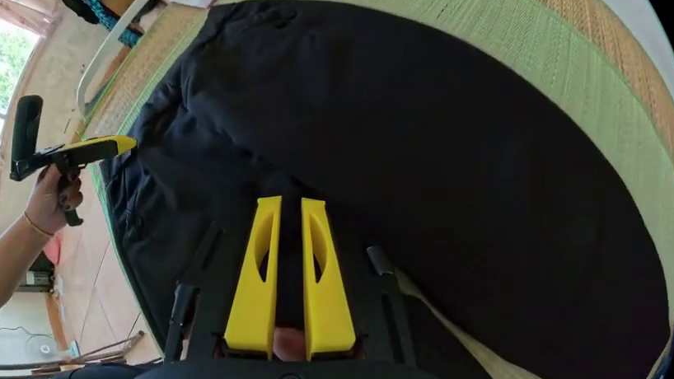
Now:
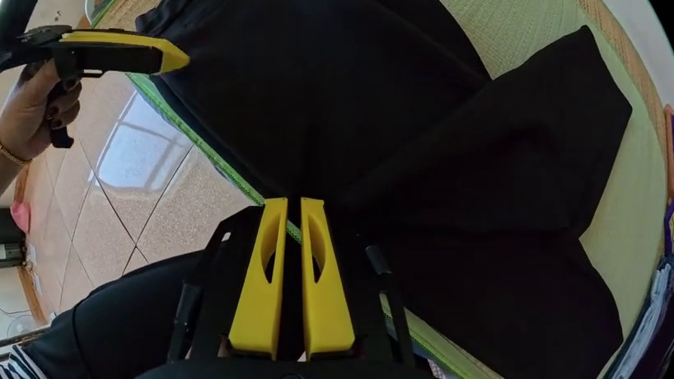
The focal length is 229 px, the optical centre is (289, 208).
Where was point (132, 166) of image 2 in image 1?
hidden
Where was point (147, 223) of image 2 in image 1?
hidden
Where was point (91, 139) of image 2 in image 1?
hidden
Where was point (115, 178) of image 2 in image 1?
hidden
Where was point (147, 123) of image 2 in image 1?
hidden
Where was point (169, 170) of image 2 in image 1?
hidden
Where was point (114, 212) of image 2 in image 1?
hidden
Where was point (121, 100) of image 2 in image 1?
hidden
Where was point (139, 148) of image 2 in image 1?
hidden
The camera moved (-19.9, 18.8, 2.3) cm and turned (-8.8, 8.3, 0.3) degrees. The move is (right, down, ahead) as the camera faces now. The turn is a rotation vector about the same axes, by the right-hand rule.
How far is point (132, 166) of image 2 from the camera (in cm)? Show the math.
Match in image 1: hidden, so can't triangulate
Estimated depth ≈ 109.8 cm
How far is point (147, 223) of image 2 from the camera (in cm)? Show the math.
Match in image 1: hidden, so can't triangulate
Estimated depth ≈ 104.4 cm
